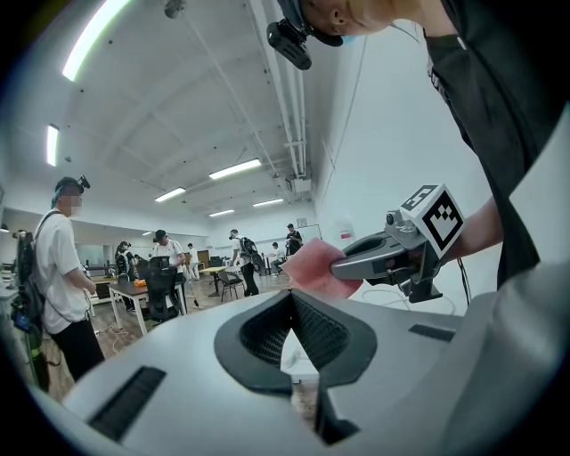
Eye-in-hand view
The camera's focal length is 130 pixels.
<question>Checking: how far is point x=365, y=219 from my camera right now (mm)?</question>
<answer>Roughly 1274 mm</answer>
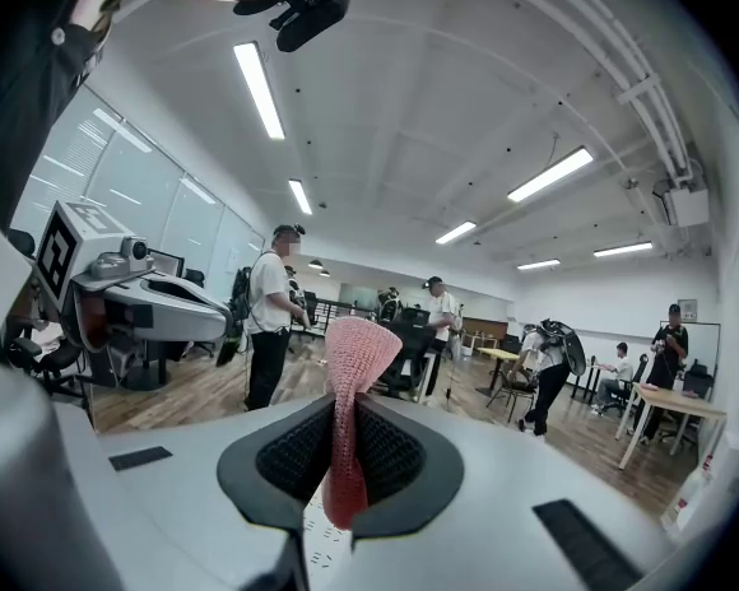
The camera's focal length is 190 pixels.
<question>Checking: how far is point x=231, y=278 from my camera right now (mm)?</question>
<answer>Roughly 3295 mm</answer>
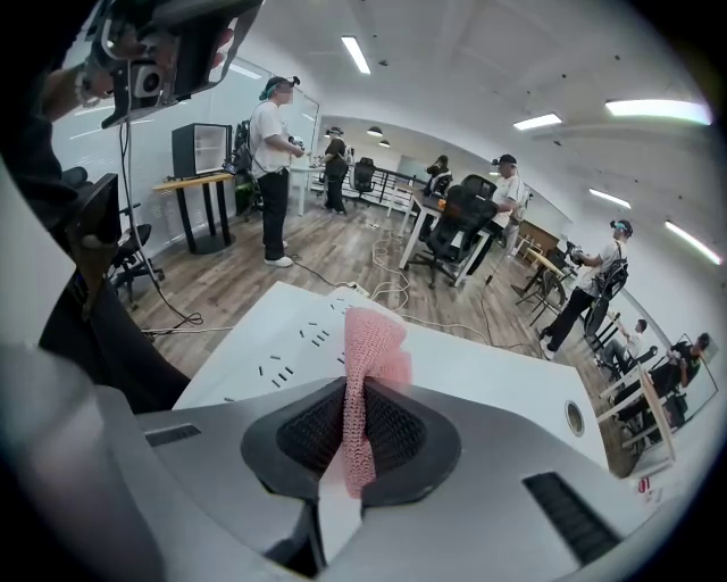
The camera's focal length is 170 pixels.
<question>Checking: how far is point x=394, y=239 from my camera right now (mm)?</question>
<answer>Roughly 2702 mm</answer>
